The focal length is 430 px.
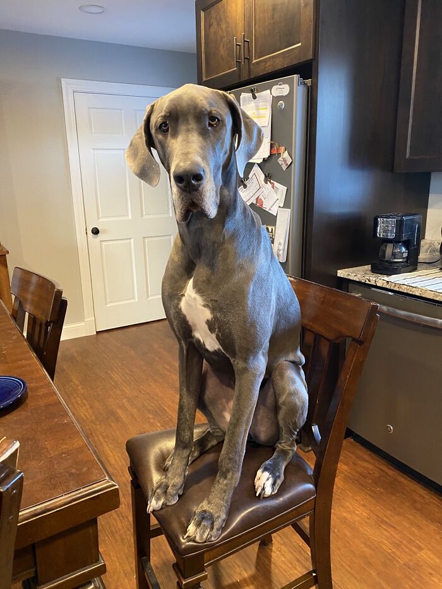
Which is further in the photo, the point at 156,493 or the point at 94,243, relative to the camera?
the point at 94,243

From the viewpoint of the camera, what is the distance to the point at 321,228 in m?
2.01

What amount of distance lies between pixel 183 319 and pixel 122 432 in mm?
1548

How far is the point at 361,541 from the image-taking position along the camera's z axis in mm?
1626

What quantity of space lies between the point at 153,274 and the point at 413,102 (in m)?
2.76

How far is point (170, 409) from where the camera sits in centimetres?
256

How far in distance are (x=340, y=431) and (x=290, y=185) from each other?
1207mm

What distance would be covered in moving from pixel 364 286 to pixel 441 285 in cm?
33

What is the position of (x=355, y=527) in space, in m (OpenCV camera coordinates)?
(0.53, 0.91, 1.69)

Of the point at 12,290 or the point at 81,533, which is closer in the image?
the point at 81,533

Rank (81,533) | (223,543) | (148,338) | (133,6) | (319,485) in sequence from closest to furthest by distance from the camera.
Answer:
(81,533)
(223,543)
(319,485)
(133,6)
(148,338)

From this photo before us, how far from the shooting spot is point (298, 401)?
111 cm

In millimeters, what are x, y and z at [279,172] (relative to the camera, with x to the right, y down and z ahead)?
(273, -569, 2016)

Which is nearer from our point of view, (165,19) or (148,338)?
(165,19)

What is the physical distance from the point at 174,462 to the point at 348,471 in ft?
4.05

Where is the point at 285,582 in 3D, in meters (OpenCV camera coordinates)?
(0.22, 0.98, 1.47)

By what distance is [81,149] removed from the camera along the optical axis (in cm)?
360

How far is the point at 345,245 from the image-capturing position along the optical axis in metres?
2.10

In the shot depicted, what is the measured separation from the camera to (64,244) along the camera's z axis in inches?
145

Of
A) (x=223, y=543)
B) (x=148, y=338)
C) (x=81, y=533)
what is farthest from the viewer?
(x=148, y=338)

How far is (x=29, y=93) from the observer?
3.32 metres

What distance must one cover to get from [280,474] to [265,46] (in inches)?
72.9

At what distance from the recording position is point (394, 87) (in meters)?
2.04
